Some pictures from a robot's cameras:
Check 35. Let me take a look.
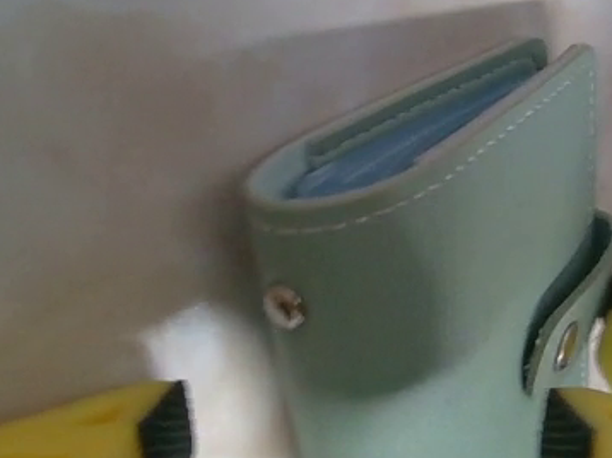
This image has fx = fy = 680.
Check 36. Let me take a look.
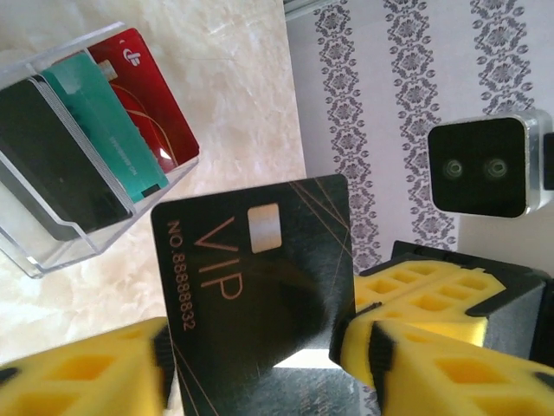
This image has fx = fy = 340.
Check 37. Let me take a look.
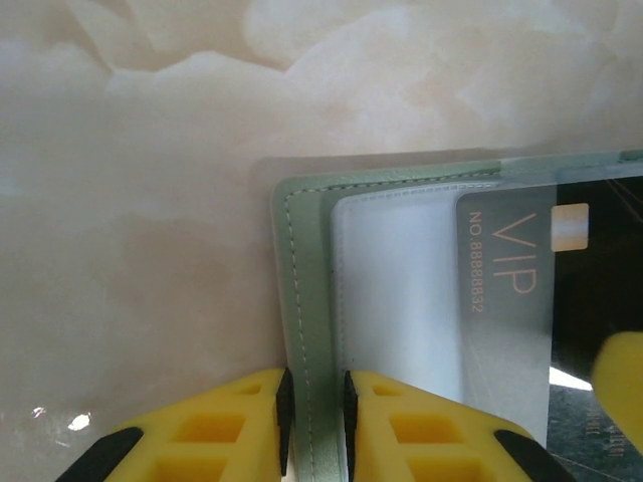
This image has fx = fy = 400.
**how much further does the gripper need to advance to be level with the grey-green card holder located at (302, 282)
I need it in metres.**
Roughly 0.008 metres ahead of the tips.

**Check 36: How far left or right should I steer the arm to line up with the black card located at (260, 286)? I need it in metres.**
For the black card located at (260, 286): 0.004 metres left.

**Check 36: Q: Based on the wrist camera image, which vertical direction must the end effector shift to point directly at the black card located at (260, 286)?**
Shift up, then it points at the black card located at (260, 286).

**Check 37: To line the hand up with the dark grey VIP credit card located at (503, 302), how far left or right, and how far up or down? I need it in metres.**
That's 0.046 metres right and 0.016 metres up.

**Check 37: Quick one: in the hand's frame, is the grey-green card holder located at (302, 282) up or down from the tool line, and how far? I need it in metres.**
0.025 metres up in the wrist view.

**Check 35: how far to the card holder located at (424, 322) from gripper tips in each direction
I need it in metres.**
That's 0.008 metres right, 0.010 metres up and 0.008 metres forward.

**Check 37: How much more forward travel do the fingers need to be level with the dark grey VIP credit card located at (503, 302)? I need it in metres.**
Roughly 0.013 metres ahead of the tips.

